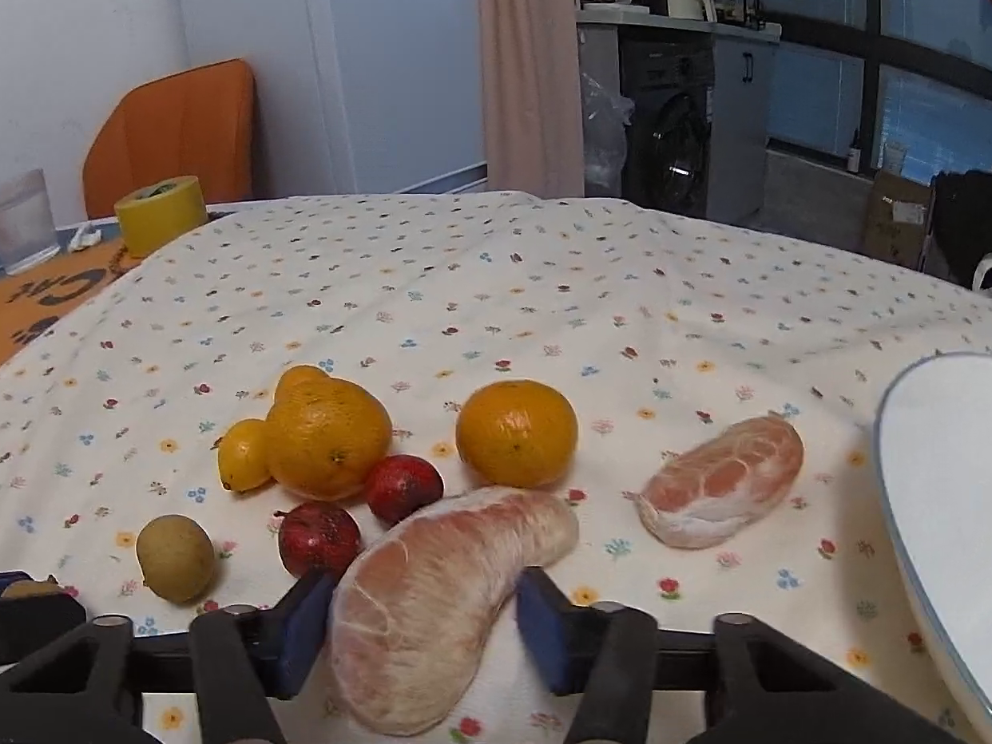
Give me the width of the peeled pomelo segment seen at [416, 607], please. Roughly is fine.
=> around 3 cm
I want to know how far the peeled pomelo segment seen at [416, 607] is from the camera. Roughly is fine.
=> around 13 cm
